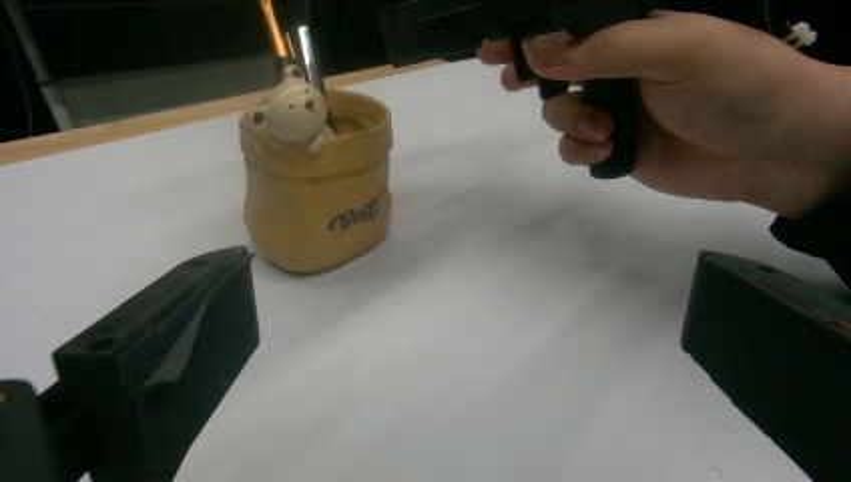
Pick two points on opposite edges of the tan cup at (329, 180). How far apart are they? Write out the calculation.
Physical span ≈ 7.1 cm
Edge pixels: (248, 184), (386, 178)
Span in pixels = sqrt((386 - 248)^2 + (184 - 178)^2) = 138 px
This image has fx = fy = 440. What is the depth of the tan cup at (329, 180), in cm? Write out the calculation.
Depth = focal length * physical span / span in pixels = 440 * 7.1 / 138 = 22.6 cm
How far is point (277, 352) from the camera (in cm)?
19.9
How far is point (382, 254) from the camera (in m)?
0.262
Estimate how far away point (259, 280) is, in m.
0.236
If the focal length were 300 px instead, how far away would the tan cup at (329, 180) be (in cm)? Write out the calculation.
Depth = focal length * physical span / span in pixels = 300 * 7.1 / 138 = 15.4 cm
